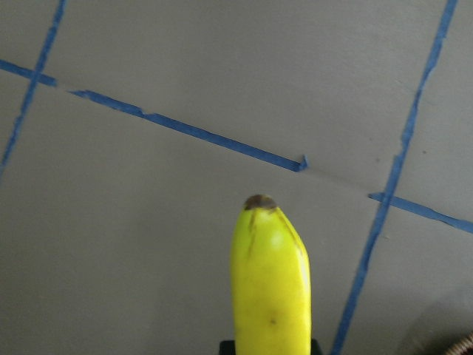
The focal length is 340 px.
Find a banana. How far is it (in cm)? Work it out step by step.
Location: (270, 270)
Edges: (230, 274), (309, 274)
Span in pixels = 309 − 230 = 79 px
Physical span ≈ 2.7 cm
Distance from the camera = focal length × physical span ÷ span in pixels = 340 × 2.7 ÷ 79 = 11.6 cm
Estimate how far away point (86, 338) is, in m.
0.358
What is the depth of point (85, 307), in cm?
35.9
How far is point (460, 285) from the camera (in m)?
0.338
